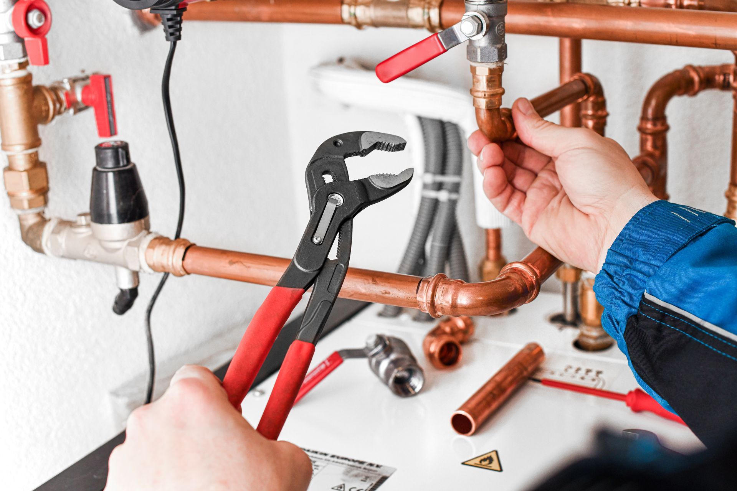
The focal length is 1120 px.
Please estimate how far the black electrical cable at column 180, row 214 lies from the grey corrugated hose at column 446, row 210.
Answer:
33.3 cm
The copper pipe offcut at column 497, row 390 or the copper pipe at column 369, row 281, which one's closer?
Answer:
the copper pipe
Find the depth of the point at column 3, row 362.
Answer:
104.0 cm
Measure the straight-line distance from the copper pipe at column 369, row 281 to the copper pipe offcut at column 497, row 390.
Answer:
24.7 cm
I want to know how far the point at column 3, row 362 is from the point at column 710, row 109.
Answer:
80.6 cm
